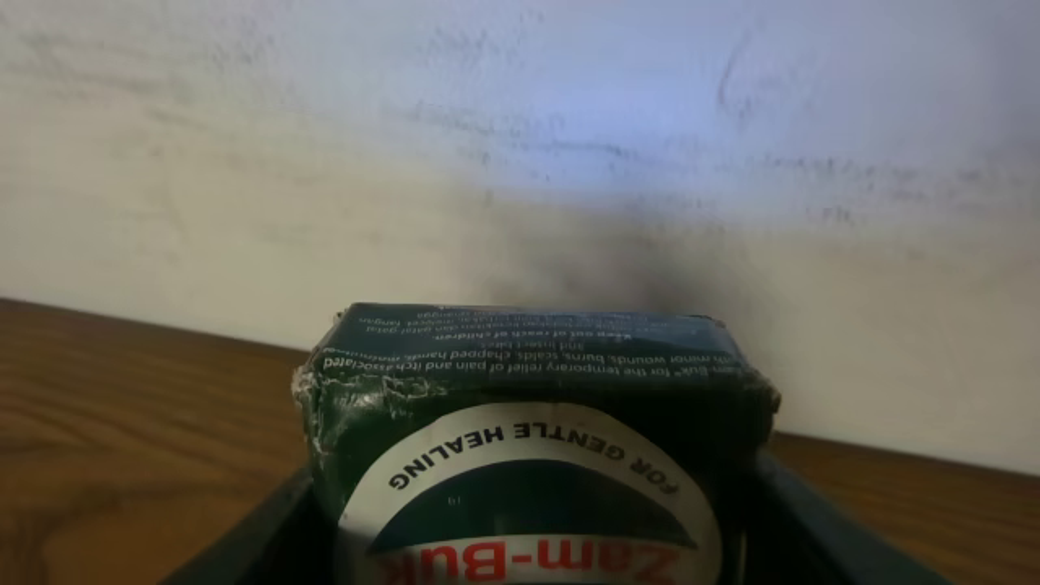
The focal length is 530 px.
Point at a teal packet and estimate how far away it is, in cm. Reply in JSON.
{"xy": [537, 439], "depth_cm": 6.6}
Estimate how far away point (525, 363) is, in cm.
7.1
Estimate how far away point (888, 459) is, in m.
0.24
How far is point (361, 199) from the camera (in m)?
0.18
